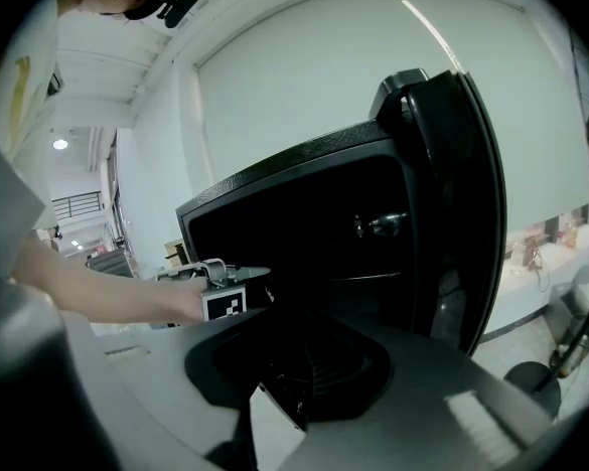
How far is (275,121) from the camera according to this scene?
0.739m

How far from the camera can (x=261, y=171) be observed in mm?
154

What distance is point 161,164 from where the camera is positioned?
0.936 m

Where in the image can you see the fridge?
[307, 210]

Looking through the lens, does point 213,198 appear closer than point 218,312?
No

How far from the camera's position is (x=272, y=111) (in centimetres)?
72.6

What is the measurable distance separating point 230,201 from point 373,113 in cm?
18.0

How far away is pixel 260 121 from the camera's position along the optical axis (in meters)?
0.769

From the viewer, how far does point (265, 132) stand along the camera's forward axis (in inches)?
30.69

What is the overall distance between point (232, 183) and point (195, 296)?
14.3 centimetres

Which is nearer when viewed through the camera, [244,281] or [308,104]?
[244,281]

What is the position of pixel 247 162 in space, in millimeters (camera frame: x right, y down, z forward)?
(-298, -458, 879)

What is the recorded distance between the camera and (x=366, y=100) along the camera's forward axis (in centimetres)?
54.5

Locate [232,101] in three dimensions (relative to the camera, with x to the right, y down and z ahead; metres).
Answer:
(-0.428, -0.916, 0.791)

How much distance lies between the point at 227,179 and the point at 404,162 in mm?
189

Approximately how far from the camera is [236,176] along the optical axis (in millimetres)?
167

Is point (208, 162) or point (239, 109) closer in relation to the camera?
point (239, 109)

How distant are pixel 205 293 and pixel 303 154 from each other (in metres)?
0.184
